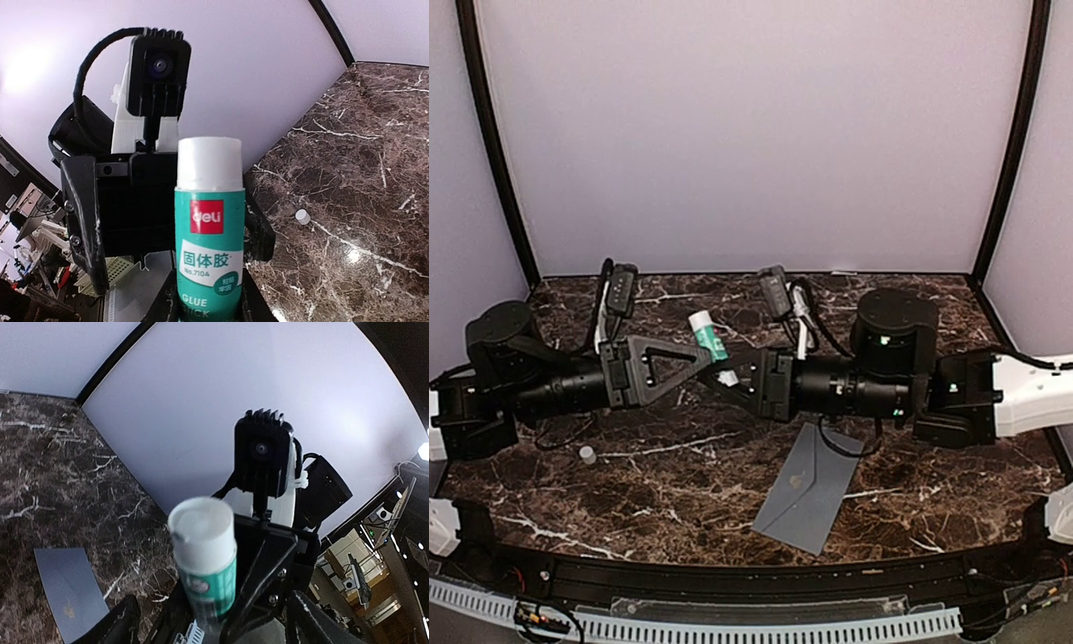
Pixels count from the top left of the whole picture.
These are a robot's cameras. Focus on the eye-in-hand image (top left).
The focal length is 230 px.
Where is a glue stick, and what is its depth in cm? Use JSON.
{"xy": [209, 228], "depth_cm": 6.5}
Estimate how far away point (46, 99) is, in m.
0.500
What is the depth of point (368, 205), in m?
0.332
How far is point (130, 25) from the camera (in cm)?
49.8
